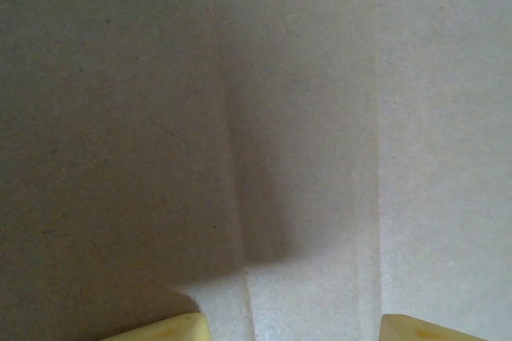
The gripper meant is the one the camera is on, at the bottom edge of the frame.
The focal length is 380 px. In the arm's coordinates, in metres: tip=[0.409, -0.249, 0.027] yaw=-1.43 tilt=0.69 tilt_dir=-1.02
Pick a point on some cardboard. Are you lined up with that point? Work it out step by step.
Cardboard: at (307, 202)
Where the gripper would land, going straight down: (257, 306)
Gap right in the picture ≈ 0.017 m
Gap up in the picture ≈ 0.028 m
Picture right, in the arm's axes = (cos(yaw), sin(yaw)) = (cos(-1.43), sin(-1.43)) = (0.140, -0.990)
Picture up, in the arm's axes = (-sin(yaw), cos(yaw)) = (0.990, 0.140)
Move = gap right × picture right + gap up × picture up = 0.017 × (0.140, -0.990) + 0.028 × (0.990, 0.140) = (0.030, -0.013) m
Target = tip + move = (0.409, -0.249) + (0.030, -0.013) = (0.439, -0.262) m
Distance to move = √(0.030² + (-0.013)²) = 0.033 m
Lined up (within 0.02 m)? 0.033 ≥ 0.02, so no
